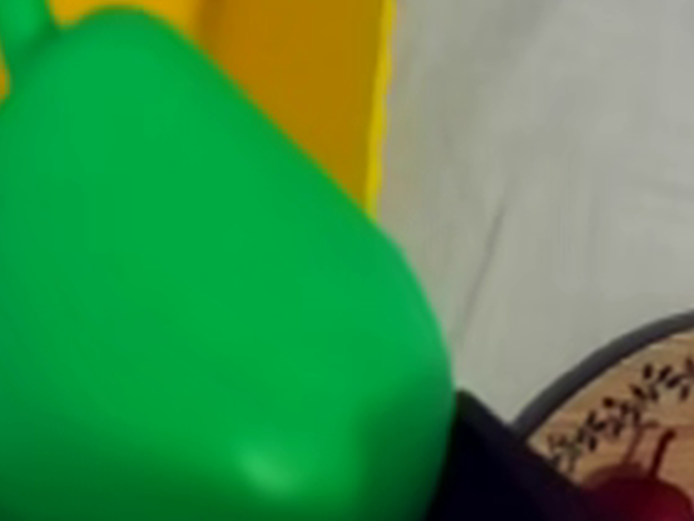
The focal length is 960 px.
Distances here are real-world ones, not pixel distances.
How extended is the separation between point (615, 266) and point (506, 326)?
0.193 feet

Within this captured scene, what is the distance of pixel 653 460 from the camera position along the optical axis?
1.398 feet

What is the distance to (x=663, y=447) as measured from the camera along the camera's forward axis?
16.75 inches

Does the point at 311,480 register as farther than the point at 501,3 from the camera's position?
No

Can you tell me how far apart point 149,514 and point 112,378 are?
1.6 cm

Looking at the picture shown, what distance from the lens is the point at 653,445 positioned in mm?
424

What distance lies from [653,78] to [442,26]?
0.352 feet

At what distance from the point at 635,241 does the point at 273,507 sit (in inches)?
13.76

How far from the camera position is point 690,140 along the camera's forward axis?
430 mm

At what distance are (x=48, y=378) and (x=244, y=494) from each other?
0.026 meters

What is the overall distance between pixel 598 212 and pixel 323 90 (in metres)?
0.181

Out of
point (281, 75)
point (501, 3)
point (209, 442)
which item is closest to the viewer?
point (209, 442)

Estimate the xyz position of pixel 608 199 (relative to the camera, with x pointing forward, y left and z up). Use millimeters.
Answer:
(418, -118, 27)

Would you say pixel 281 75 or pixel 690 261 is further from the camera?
pixel 690 261

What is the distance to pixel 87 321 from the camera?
10.5cm

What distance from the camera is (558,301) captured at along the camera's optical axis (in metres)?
0.416

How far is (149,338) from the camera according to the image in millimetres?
104

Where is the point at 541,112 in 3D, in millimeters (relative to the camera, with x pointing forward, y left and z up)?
(408, -85, 63)

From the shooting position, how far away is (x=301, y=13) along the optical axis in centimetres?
30.0

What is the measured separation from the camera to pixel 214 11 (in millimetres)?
347

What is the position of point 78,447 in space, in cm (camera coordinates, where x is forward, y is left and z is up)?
(10.3, 3.0, -2.1)

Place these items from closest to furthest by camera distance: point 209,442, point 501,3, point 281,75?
point 209,442 < point 281,75 < point 501,3

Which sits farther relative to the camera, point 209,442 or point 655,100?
point 655,100
